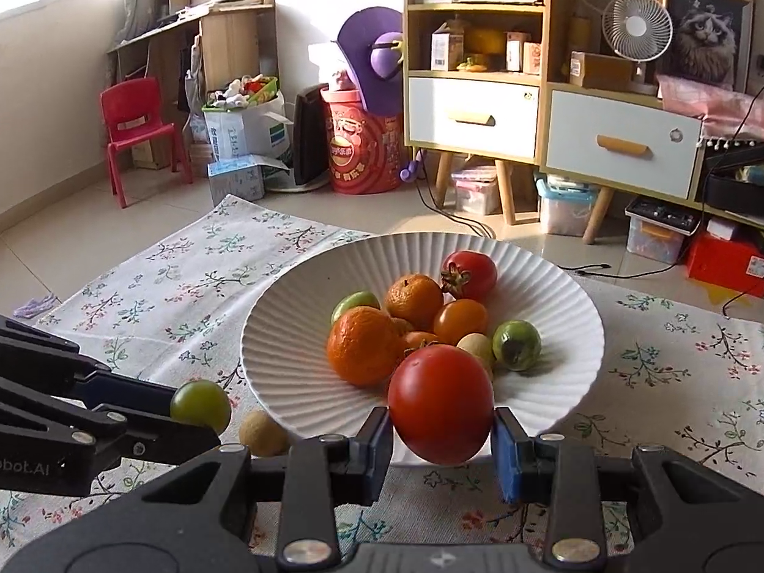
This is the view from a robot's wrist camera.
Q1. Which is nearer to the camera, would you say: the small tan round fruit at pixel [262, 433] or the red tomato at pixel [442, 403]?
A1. red tomato

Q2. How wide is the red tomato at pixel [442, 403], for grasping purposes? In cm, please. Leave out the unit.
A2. 3.1

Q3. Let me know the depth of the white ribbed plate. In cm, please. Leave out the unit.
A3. 22.8

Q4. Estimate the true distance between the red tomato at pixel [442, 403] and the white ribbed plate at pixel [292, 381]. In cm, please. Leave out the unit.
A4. 12.7

